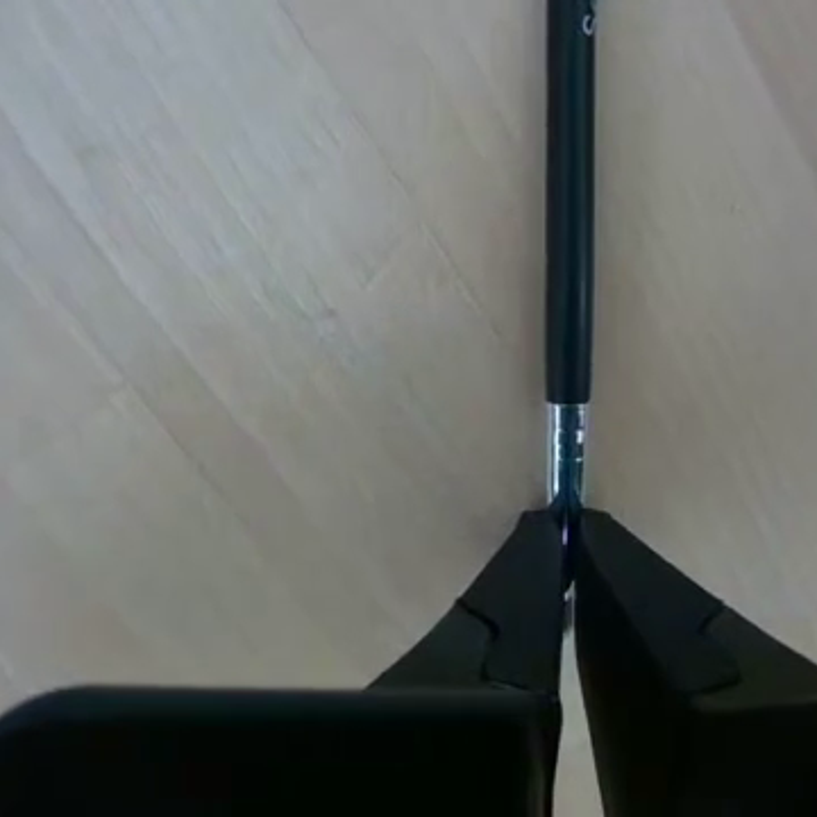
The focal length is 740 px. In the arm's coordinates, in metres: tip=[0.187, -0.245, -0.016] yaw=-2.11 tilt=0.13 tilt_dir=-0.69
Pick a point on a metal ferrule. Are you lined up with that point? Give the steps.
Metal ferrule: at (563, 445)
Going straight down, the gripper lands at: (560, 543)
Gap right in the image ≈ -0.001 m
Gap up in the image ≈ 0.017 m
Image right, in the arm's axes = (cos(yaw), sin(yaw)) = (cos(-2.11), sin(-2.11)) = (-0.513, -0.858)
Image up, in the arm's axes = (-sin(yaw), cos(yaw)) = (0.858, -0.513)
Move = gap right × image right + gap up × image up = -0.001 × (-0.513, -0.858) + 0.017 × (0.858, -0.513) = (0.015, -0.008) m
New position = tip + move = (0.187, -0.245) + (0.015, -0.008) = (0.202, -0.253) m
Distance to move = √(0.015² + (-0.008)²) = 0.017 m
Lined up (within 0.02 m)? 0.017 < 0.02, so yes
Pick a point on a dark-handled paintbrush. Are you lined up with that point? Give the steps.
Dark-handled paintbrush: at (573, 205)
Going straight down, the gripper lands at: (560, 543)
Gap right in the image ≈ -0.001 m
Gap up in the image ≈ 0.048 m
Image right, in the arm's axes = (cos(yaw), sin(yaw)) = (cos(-2.11), sin(-2.11)) = (-0.513, -0.858)
Image up, in the arm's axes = (-sin(yaw), cos(yaw)) = (0.858, -0.513)
Move = gap right × image right + gap up × image up = -0.001 × (-0.513, -0.858) + 0.048 × (0.858, -0.513) = (0.042, -0.024) m
New position = tip + move = (0.187, -0.245) + (0.042, -0.024) = (0.229, -0.269) m
Distance to move = √(0.042² + (-0.024)²) = 0.048 m
Lined up (within 0.02 m)? 0.048 ≥ 0.02, so no
